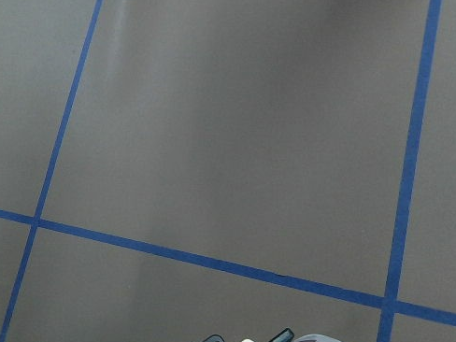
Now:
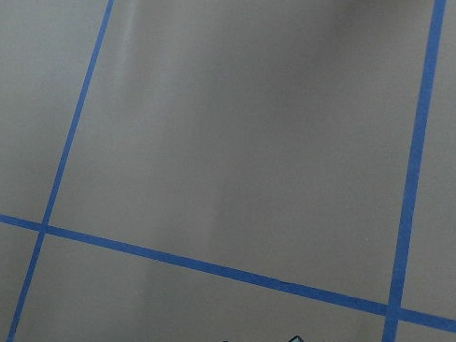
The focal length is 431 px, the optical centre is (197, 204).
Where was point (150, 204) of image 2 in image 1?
[144, 196]
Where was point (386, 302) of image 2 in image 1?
[382, 294]
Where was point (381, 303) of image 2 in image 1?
[377, 295]
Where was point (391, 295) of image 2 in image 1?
[388, 288]
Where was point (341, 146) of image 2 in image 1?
[337, 136]
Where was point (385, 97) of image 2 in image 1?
[382, 86]
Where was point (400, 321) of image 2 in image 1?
[396, 314]
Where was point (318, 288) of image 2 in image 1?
[313, 281]
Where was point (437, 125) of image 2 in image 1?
[435, 115]
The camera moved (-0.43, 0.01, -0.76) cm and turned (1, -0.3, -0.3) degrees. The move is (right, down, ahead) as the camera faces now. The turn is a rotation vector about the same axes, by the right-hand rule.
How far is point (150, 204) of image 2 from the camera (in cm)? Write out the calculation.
In image 1: (144, 196)
Lens distortion: small
Corrected for the turn = (144, 196) rotated by (-1, 0.3, 0.3) degrees = (146, 203)
Disparity in x = 146 - 150 = -4 px, too small to triangulate
Depth ~ 48.4 cm
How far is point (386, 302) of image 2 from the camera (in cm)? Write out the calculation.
In image 1: (382, 294)
Lens distortion: small
Corrected for the turn = (382, 294) rotated by (-1, 0.3, 0.3) degrees = (385, 303)
Disparity in x = 385 - 386 = -1 px, too small to triangulate
Depth ~ 36.9 cm
